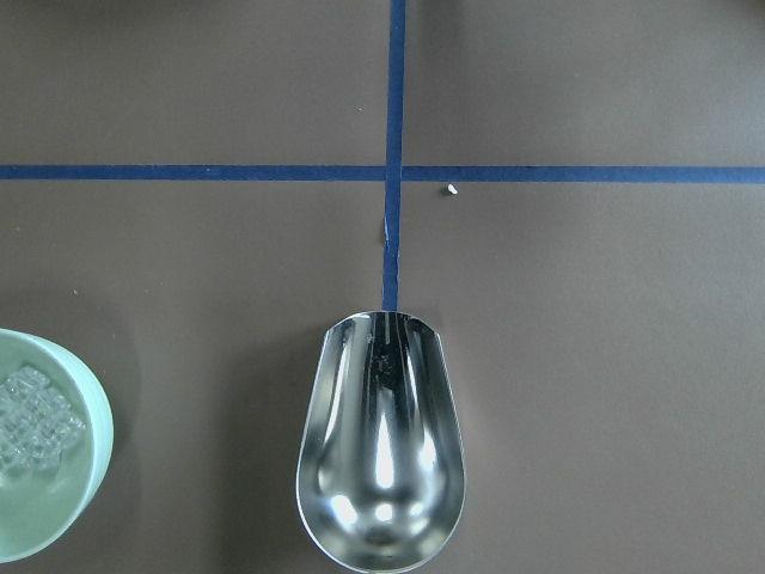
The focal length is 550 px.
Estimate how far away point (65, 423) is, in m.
0.365
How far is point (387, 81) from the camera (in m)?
0.360
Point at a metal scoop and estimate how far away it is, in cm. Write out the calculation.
Location: (380, 469)
Endpoints: (303, 441), (460, 441)
Apparent span = 460 - 303 = 157 px
Actual span ≈ 9.3 cm
Depth = focal length * actual span / apparent span = 550 * 9.3 / 157 = 32.6 cm
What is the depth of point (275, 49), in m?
0.366
